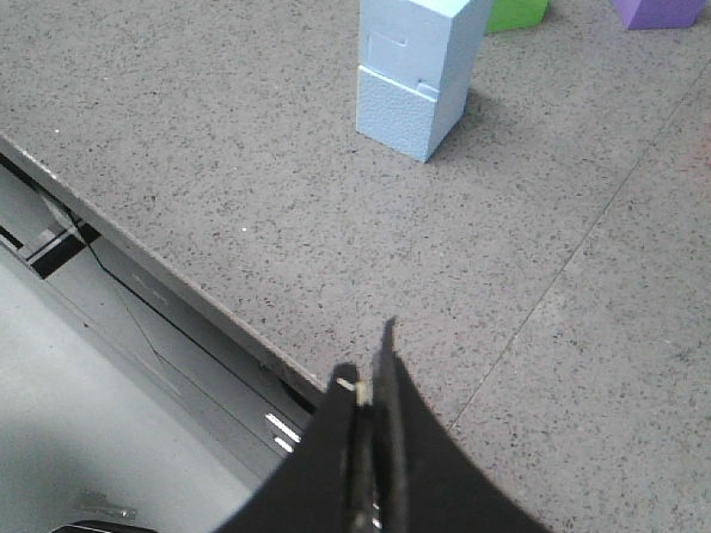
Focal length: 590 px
1. At what distance from the camera does point (253, 228) appear in cm? Tell me briefly.
Measured from the camera, point (253, 228) is 38.6 centimeters away.
2. how far apart point (619, 439) and point (691, 166)
I need it in cm. Tell me briefly.
Measured in 3D, the distance from point (619, 439) to point (691, 166) is 22.2 centimeters.
3. Checking: how far is point (198, 155) from my camera right now in cm? Tell me briefly.
From the lens, point (198, 155) is about 41.6 centimeters away.
